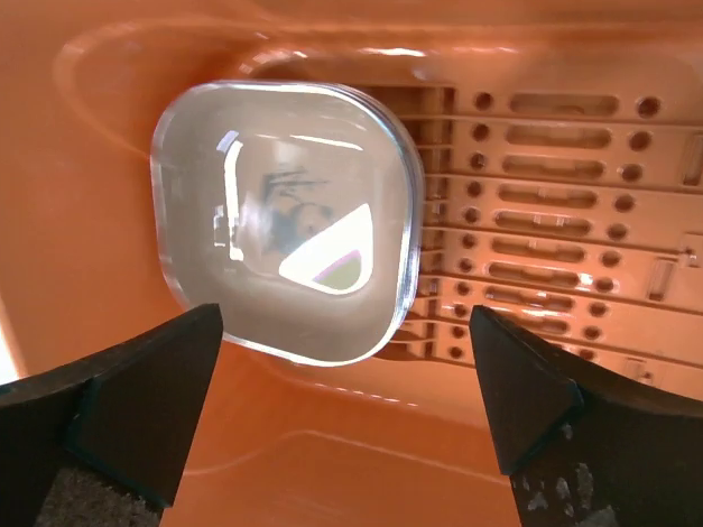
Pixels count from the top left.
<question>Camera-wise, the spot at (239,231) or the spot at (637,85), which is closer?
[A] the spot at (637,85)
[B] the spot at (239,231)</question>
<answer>[A]</answer>
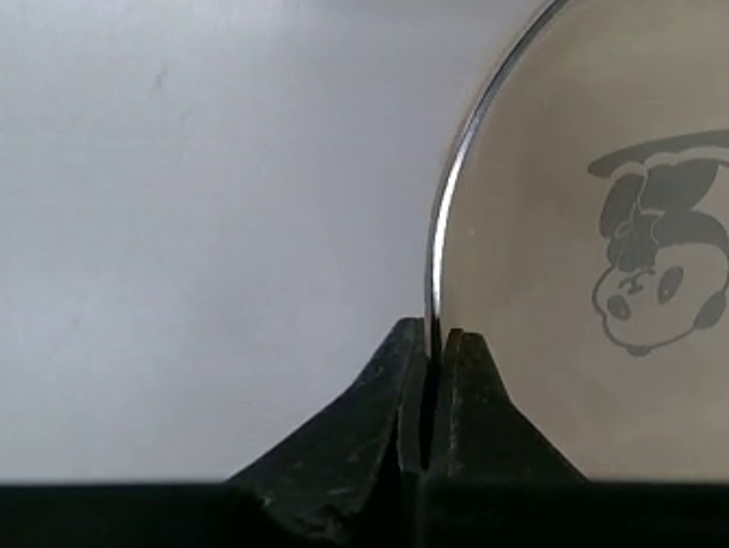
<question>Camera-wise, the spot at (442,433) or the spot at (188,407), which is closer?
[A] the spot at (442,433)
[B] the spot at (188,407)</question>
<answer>[A]</answer>
